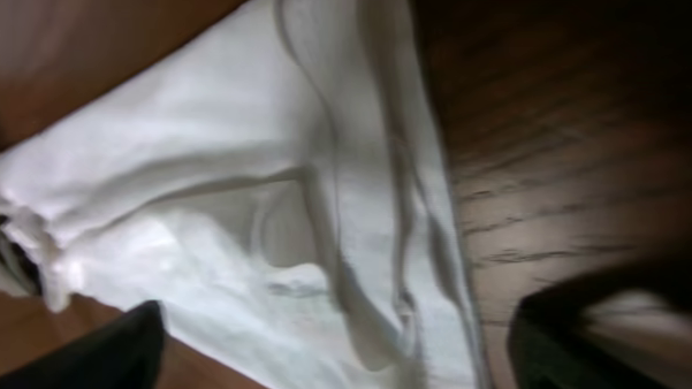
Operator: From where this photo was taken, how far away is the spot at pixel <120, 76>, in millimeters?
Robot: 183
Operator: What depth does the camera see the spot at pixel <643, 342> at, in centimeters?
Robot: 7.8
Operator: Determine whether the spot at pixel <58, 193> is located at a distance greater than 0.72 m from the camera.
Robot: no
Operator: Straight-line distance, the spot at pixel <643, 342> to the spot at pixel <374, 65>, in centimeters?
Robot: 8.4
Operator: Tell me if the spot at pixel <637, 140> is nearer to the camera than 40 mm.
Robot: no
